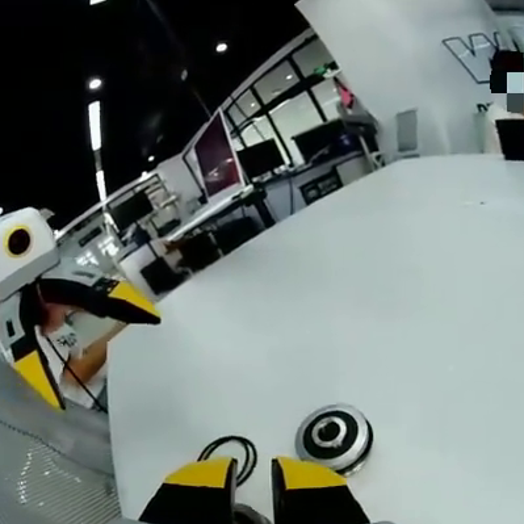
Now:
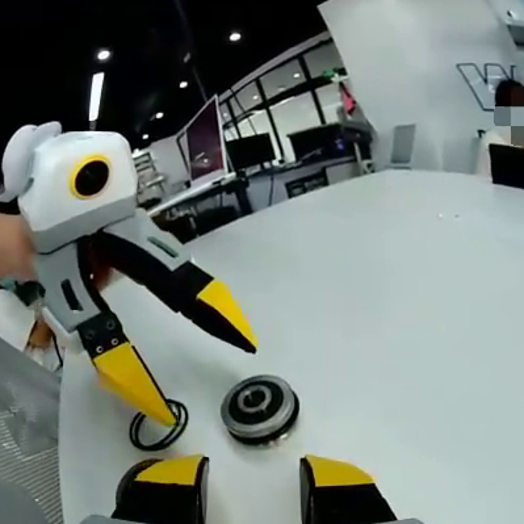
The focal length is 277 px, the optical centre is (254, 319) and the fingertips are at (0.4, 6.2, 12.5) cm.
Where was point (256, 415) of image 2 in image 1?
[333, 450]
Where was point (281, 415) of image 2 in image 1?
[357, 447]
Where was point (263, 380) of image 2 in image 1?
[334, 410]
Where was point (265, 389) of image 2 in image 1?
[339, 421]
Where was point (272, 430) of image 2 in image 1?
[349, 462]
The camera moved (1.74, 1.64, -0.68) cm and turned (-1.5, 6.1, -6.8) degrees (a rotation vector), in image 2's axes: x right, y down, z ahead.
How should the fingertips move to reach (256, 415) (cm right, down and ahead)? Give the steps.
In image 1: (333, 450)
Lens distortion: too large to triangulate
Estimated depth ≈ 13.9 cm
Right of the camera ≈ 0.1 cm
Down from the camera ≈ 5.0 cm
From the fingertips = (right, down, depth) - fingertips = (0.1, 5.0, 13.9) - (0.4, 6.2, 12.5) = (-0.3, -1.2, 1.4) cm
Would the fingertips close on that exact spot? maybe
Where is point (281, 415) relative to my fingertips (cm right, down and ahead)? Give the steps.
In image 1: (357, 447)
Lens distortion: too large to triangulate
Estimated depth ≈ 13.6 cm
Right of the camera ≈ 1.4 cm
Down from the camera ≈ 5.0 cm
From the fingertips = (right, down, depth) - fingertips = (1.4, 5.0, 13.6) - (0.4, 6.2, 12.5) = (1.0, -1.2, 1.1) cm
Would the fingertips close on that exact spot? maybe
